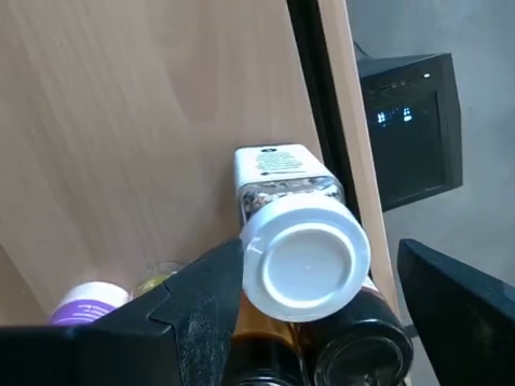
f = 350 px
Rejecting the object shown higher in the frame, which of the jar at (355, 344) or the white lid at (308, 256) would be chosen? The jar.
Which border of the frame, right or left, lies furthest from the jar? Left.
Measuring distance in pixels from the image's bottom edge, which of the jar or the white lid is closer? The jar.
